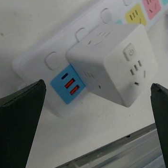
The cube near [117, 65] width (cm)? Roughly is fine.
8 centimeters

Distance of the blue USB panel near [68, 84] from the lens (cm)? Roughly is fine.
20 centimeters

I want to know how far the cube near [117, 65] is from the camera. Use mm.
159 millimeters

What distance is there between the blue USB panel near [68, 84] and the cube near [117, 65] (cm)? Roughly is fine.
7 centimeters

